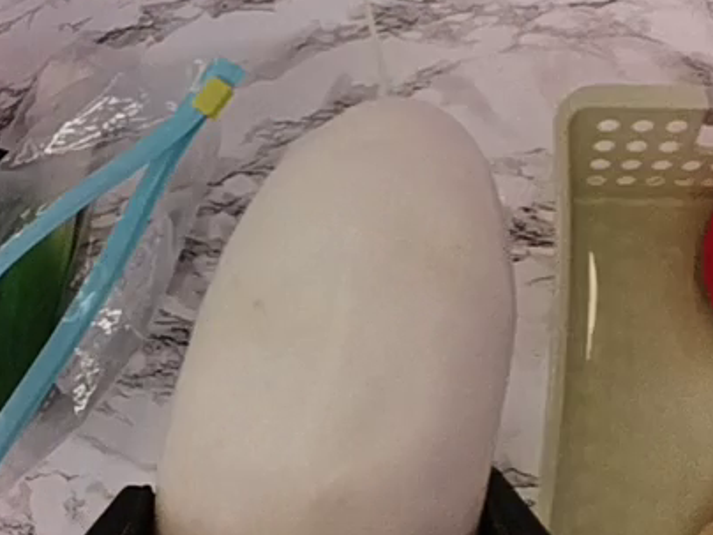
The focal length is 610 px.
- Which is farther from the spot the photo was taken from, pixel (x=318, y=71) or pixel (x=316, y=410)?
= pixel (x=318, y=71)
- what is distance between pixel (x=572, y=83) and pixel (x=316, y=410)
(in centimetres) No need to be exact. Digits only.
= 29
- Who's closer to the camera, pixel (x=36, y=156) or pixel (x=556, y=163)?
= pixel (x=556, y=163)
